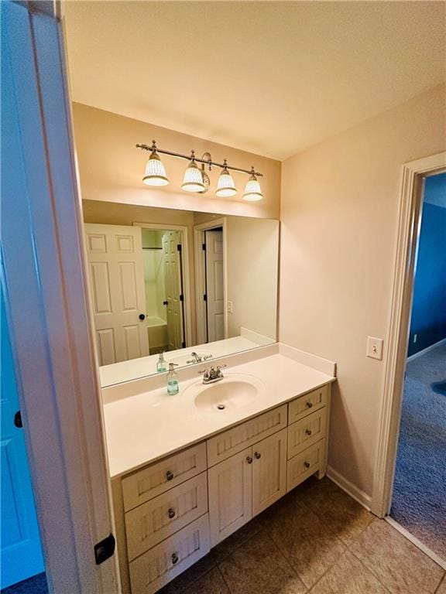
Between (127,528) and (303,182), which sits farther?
(303,182)

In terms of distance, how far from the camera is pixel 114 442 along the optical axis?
109 centimetres

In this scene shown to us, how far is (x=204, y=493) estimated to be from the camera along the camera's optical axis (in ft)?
3.84

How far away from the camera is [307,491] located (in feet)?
5.49

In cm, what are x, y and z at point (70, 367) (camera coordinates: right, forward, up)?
(-27, 44, -12)

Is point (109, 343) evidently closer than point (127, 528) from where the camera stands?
No

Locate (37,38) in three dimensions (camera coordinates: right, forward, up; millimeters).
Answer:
(-271, 362, 379)

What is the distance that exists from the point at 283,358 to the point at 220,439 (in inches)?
37.6

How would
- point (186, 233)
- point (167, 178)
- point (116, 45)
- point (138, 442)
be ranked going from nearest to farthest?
1. point (116, 45)
2. point (138, 442)
3. point (167, 178)
4. point (186, 233)

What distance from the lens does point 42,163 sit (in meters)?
0.38

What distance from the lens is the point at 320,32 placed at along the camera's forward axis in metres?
0.84

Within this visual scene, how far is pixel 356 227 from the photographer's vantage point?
4.82 feet

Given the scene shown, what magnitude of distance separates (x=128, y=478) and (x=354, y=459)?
4.67ft

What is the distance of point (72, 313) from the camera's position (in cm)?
43

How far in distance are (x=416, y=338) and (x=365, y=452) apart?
305cm

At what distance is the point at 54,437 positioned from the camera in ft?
1.44

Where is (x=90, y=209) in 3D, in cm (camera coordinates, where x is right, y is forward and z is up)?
(-70, 131, 46)

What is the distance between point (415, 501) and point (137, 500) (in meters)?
1.75

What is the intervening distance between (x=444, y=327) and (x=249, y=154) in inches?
188

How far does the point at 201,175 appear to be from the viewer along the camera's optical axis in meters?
1.41

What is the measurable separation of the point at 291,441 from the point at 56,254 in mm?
1600

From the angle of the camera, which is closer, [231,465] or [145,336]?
[231,465]

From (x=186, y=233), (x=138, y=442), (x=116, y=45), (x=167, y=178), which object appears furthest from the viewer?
(x=186, y=233)
